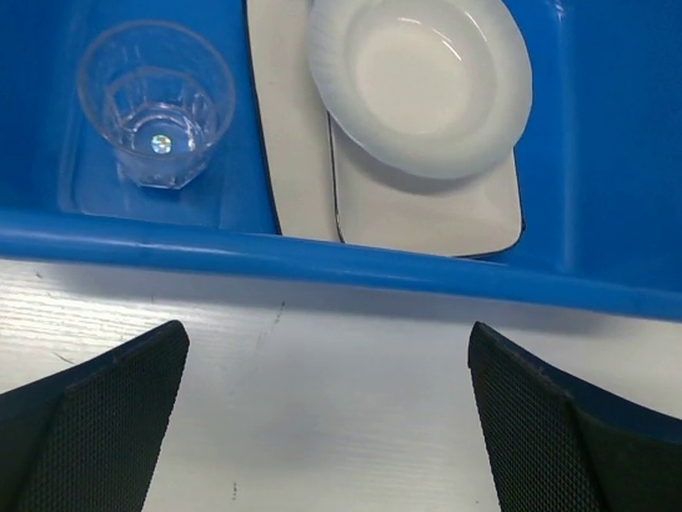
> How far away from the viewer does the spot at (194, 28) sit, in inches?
approximately 15.1 inches
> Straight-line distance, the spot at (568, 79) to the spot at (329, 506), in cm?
approximately 45.7 centimetres
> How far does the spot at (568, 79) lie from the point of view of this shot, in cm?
approximately 49.6 centimetres
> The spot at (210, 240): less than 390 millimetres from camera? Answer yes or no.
yes
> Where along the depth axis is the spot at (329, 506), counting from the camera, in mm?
approximately 354 millimetres
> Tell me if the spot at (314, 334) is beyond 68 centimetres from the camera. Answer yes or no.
no
